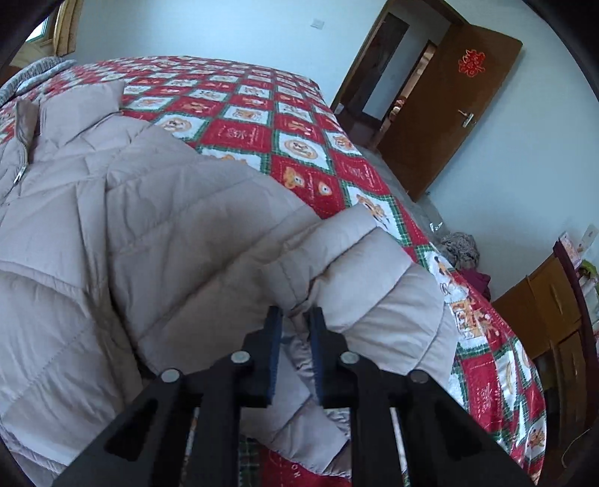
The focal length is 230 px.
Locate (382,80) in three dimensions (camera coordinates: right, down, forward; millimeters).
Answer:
(1447, -2844, 2701)

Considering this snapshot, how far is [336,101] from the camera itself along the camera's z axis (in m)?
1.784

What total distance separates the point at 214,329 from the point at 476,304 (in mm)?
333

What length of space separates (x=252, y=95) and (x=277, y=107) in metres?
0.087

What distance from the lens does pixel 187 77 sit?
1.429ft

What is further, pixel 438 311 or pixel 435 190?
pixel 435 190

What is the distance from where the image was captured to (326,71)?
1530mm

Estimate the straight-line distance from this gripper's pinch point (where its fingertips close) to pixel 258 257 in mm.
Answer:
44

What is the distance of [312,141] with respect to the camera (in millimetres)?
343

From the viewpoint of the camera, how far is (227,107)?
34.4 centimetres

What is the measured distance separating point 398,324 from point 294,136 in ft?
1.025

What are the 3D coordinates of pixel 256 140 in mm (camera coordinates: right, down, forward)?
(-50, -159, 285)

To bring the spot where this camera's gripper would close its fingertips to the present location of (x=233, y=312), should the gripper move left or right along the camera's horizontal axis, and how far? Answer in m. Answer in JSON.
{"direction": "left", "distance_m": 0.034}

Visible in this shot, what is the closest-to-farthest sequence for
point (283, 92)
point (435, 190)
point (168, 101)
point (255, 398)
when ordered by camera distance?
1. point (255, 398)
2. point (168, 101)
3. point (283, 92)
4. point (435, 190)

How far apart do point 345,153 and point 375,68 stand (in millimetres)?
3657

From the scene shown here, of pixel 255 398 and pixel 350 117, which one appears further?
pixel 350 117

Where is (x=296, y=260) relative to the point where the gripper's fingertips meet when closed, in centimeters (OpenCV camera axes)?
(0.1, -3.4, 0.9)

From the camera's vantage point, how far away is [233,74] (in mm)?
526

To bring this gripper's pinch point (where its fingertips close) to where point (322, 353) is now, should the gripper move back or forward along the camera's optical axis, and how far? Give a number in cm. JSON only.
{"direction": "back", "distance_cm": 4.9}

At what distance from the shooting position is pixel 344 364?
2.83 inches

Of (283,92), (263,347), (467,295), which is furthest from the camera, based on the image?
(283,92)

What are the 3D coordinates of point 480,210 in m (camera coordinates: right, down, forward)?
(1.359, -0.333, 1.229)

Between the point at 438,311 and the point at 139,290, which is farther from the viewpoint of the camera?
the point at 438,311

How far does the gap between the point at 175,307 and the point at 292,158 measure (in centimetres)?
23.8

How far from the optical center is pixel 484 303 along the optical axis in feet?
0.857

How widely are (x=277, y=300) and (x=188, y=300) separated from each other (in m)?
0.052

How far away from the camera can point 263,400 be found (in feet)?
0.202
